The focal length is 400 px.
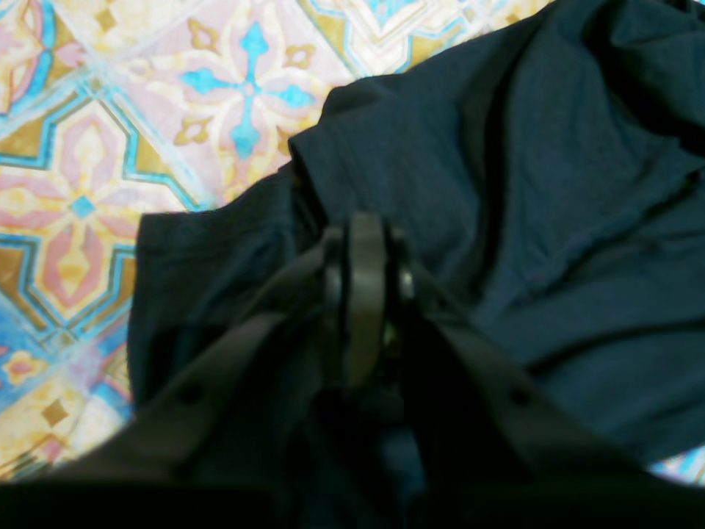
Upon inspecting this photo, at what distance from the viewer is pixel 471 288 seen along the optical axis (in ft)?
0.572

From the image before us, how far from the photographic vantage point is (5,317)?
15.8 cm

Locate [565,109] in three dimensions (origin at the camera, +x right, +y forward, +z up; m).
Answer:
(0.105, 0.193, 0.076)

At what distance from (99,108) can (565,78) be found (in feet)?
0.702

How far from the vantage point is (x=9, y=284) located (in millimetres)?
160

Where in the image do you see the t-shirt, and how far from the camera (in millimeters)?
[584, 221], 192 millimeters

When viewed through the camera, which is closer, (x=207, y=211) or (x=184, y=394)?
(x=184, y=394)

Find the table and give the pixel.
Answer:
(70,183)

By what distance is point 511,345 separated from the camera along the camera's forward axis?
177 millimetres

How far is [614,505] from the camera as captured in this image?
0.039 metres

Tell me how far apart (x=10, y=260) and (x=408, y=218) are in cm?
16.0

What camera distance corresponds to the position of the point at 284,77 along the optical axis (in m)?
0.188

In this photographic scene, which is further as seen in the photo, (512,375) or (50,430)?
(50,430)

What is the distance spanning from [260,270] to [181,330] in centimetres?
3.6

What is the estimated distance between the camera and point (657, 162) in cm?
20.2

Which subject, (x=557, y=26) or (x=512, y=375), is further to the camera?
(x=557, y=26)

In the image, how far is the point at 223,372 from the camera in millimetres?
69

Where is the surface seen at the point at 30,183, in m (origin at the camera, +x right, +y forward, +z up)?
(-0.130, 0.164, 0.033)

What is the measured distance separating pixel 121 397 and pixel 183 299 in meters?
0.051
